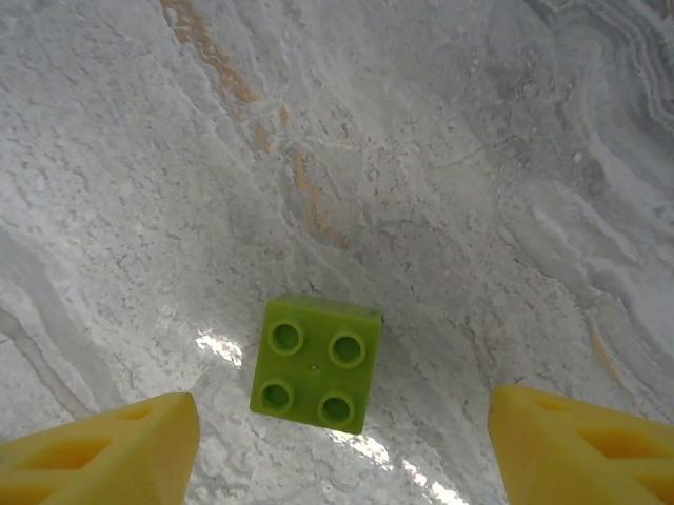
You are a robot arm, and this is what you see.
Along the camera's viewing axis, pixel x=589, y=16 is 0.117 m out.
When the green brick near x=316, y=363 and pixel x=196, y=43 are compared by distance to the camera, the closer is the green brick near x=316, y=363.
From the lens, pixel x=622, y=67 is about 0.117 m away.
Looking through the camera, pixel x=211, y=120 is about 0.130 m away.
